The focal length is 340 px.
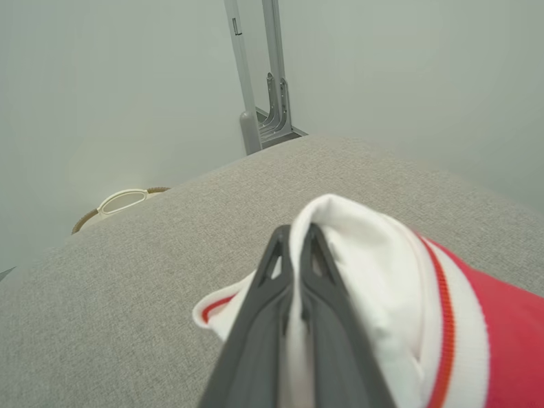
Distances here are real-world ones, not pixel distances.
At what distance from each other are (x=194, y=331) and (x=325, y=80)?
2.753 feet

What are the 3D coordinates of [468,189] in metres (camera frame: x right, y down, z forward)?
(0.213, -0.016, 0.358)

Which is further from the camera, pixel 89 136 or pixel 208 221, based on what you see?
pixel 89 136

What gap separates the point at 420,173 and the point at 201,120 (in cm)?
58.9

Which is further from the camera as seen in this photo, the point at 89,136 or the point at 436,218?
the point at 89,136

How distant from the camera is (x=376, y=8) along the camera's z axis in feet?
2.312

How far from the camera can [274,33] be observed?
40.78 inches

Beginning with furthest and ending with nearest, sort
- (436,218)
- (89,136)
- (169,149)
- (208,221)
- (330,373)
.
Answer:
(169,149), (89,136), (208,221), (436,218), (330,373)

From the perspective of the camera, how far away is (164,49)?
2.352 feet

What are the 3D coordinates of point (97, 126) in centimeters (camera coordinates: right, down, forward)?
(-36.9, -16.3, 72.7)

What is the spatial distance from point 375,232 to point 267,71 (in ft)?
3.728

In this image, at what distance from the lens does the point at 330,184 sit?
1.247ft

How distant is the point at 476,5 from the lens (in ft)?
1.764

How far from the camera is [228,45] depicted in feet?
2.550

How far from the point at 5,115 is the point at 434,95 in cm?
82.9

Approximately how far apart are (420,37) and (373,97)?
0.597 ft

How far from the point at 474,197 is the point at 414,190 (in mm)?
60

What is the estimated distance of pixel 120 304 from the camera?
0.287m

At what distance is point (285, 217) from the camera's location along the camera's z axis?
0.341 metres

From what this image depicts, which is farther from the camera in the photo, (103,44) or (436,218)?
(103,44)

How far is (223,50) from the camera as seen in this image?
0.779m

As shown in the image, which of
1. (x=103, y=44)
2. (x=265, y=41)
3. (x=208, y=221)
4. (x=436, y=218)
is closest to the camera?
(x=436, y=218)

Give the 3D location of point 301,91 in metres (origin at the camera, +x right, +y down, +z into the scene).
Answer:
(0.093, -0.350, 1.059)
